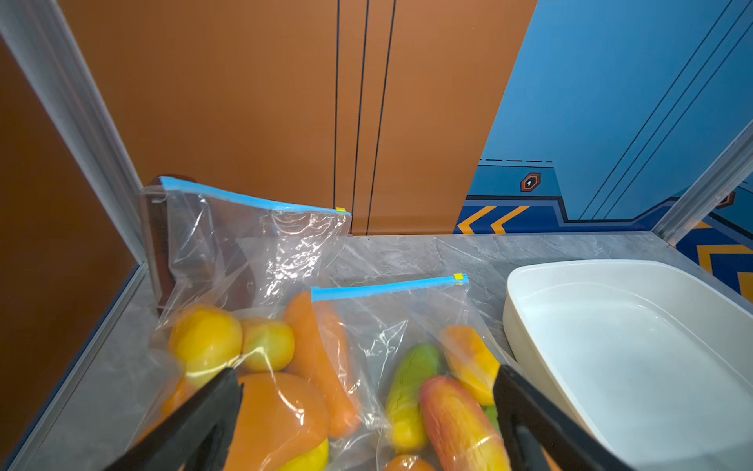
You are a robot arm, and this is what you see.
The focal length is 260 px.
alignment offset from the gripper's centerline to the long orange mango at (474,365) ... right by 11.5 cm, down by 16.3 cm
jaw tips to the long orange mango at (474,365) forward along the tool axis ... 13.1 cm
